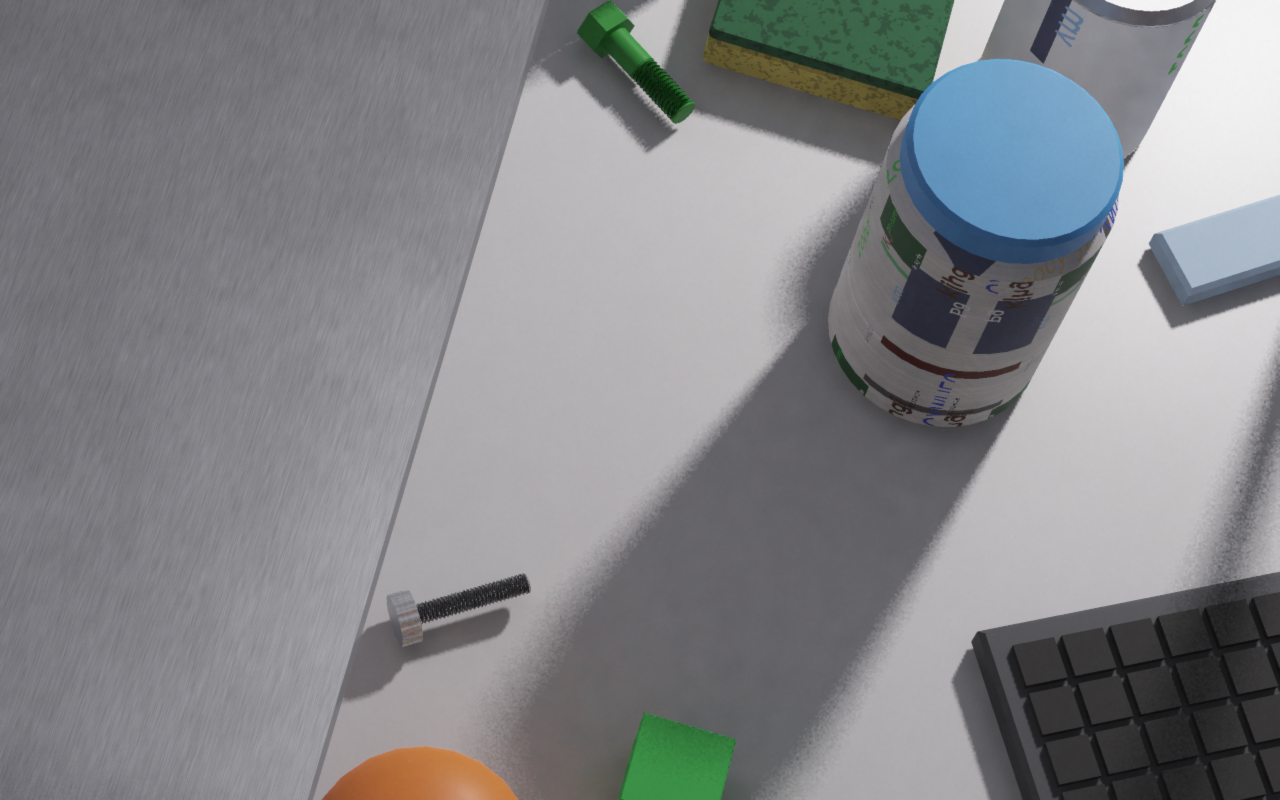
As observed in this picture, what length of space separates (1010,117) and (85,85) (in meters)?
0.993

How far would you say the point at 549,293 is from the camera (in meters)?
1.058

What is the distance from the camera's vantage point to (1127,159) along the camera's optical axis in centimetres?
112.0

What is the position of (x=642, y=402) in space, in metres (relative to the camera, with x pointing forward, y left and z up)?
(1.041, -0.001, -0.001)

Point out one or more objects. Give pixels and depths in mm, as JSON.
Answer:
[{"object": "jar", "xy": [975, 241], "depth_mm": 936}]

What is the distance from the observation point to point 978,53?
1.135 m

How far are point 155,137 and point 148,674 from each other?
0.375 metres

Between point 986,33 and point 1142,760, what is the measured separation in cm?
32.4

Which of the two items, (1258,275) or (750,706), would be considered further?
(1258,275)

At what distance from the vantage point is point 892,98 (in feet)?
3.613

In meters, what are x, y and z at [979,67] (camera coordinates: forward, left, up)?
(0.963, -0.119, 0.116)

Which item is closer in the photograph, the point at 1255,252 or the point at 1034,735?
the point at 1034,735

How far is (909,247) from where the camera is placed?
95.9 cm

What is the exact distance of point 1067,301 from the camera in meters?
0.985

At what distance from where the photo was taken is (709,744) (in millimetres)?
946

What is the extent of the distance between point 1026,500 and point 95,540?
783mm

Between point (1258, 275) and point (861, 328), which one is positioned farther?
point (1258, 275)

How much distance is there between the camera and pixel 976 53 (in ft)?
3.724
